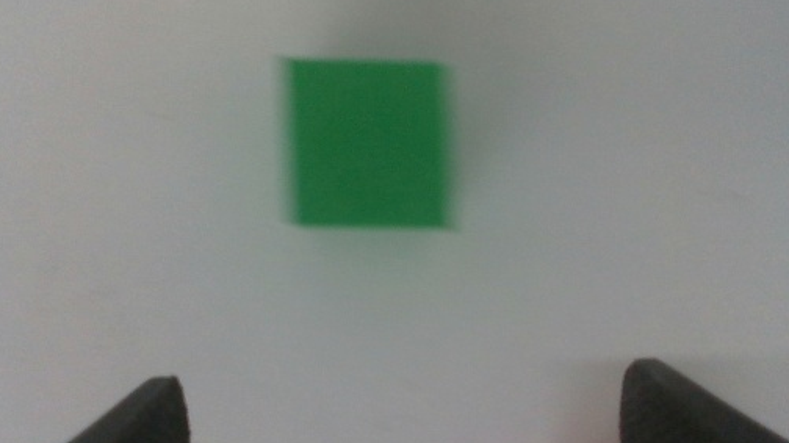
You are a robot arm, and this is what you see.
Query: Determine whether the green cube located at column 365, row 143 is narrower than 2.4 in. (Y/N)
Result: Y
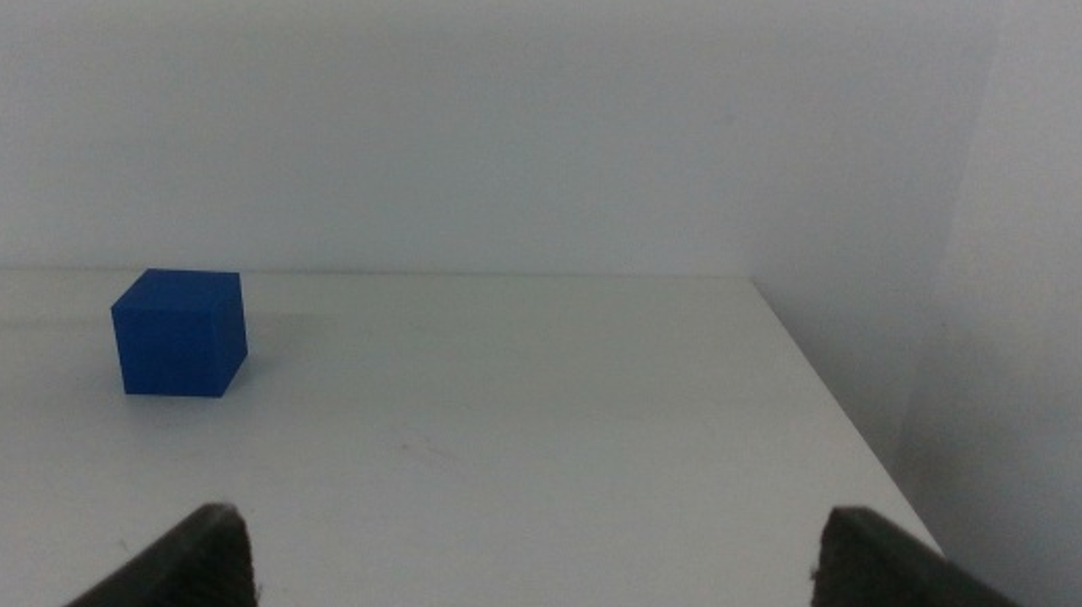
Query: Determine whether the blue cube located at column 182, row 333 is narrower than 6 in. (Y/N)
Result: Y
